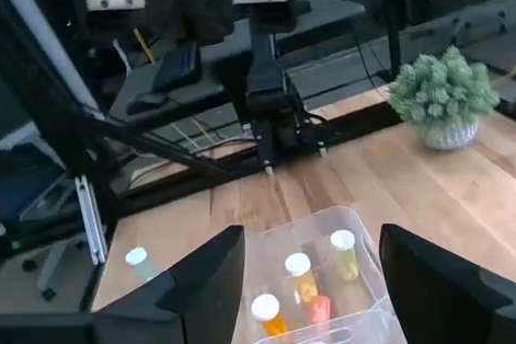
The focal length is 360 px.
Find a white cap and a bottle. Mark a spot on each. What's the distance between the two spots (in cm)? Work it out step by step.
White cap: at (265, 305), depth ≈ 34.8 cm
Bottle: at (296, 261), depth ≈ 38.3 cm
Gap in the image plane ≈ 4.7 cm
Depth gap = 38.3 - 34.8 = 3.5 cm
Straight-line distance = √(gap in the image plane² + depth gap²) = √(4.7² + 3.5²) = 5.9 cm
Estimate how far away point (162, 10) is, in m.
0.292
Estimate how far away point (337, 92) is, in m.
2.886
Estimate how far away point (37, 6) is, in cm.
283.8
